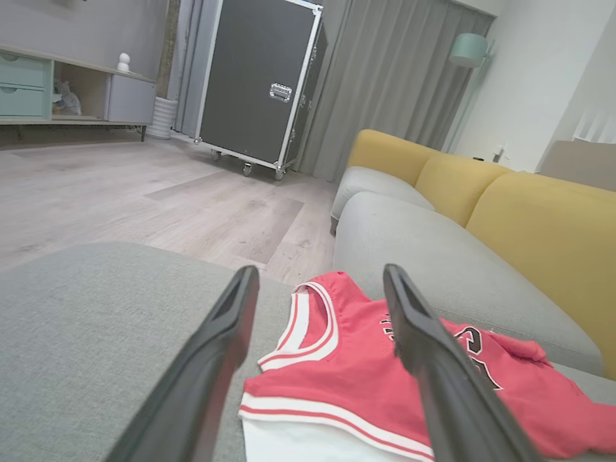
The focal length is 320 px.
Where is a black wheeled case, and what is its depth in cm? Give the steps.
Pixel: (260, 86)
Opposite edges: (206, 75), (301, 93)
Apparent size = sqrt((301 - 206)^2 + (93 - 75)^2) = 97 px
Physical size ≈ 71.4 cm
Distance = focal length * physical size / apparent size = 320 * 71.4 / 97 = 235.5 cm
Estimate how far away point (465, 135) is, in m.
2.836
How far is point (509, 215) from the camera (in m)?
1.289
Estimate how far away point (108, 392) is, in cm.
21.9
